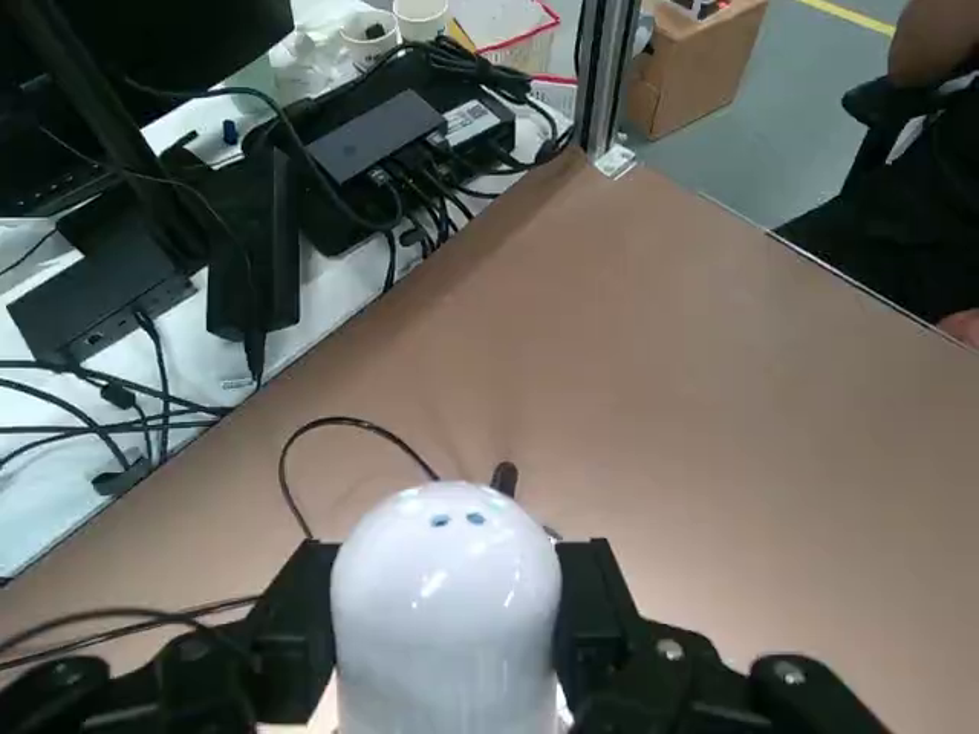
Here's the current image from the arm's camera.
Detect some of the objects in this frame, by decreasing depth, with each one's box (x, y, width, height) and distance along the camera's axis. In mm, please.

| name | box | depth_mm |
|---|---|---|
| cardboard box | [626, 0, 142, 139] | 1693 |
| white paper cup | [340, 9, 61, 63] | 705 |
| black cable | [135, 312, 36, 153] | 574 |
| black monitor | [0, 0, 294, 217] | 571 |
| black cable | [0, 421, 216, 50] | 514 |
| black cable | [0, 596, 260, 77] | 444 |
| black cable | [0, 607, 254, 63] | 440 |

